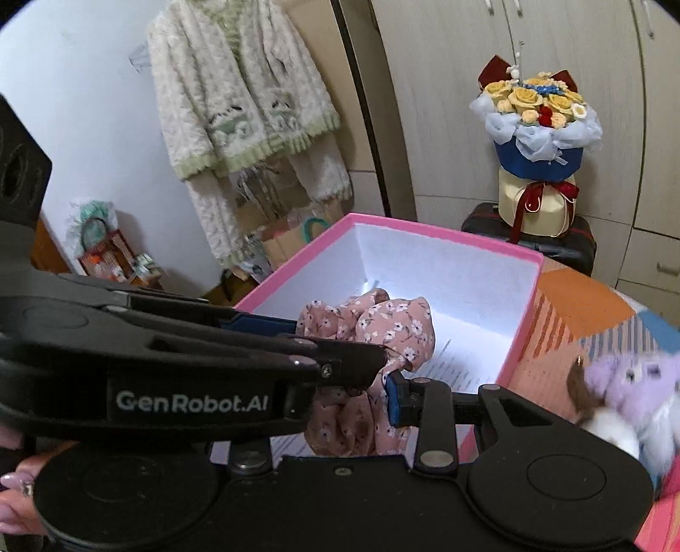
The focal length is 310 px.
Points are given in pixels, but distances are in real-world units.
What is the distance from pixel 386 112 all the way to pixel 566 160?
721 millimetres

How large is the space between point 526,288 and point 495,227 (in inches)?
20.91

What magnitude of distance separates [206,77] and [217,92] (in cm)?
6.1

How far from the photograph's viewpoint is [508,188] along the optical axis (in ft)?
2.004

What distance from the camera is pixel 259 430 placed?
0.068 m

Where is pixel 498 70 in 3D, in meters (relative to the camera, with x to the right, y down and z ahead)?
(0.329, -0.476, 0.478)

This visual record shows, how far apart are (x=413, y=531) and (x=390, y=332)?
0.102 meters

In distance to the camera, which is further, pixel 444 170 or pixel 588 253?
pixel 444 170

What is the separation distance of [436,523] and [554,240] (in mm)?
760

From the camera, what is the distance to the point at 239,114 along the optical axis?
0.772 meters

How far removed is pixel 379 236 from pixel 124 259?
1.115 m

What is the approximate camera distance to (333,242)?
1.085ft

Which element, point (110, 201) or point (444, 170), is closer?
point (444, 170)

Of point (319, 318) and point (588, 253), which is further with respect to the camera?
point (588, 253)

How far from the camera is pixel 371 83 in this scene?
0.917 m

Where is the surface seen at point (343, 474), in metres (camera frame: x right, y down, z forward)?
(0.000, 0.035, 0.055)

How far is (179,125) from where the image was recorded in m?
0.689

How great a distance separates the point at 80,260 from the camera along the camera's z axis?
38.54 inches

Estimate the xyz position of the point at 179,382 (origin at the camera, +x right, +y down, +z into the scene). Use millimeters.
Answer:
(-31, 16, 53)

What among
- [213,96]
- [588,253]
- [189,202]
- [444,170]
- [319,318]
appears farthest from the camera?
[189,202]

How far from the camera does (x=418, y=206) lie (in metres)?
0.993

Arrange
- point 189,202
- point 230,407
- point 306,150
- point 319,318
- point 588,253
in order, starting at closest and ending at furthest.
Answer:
1. point 230,407
2. point 319,318
3. point 588,253
4. point 306,150
5. point 189,202

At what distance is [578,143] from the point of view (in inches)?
15.81
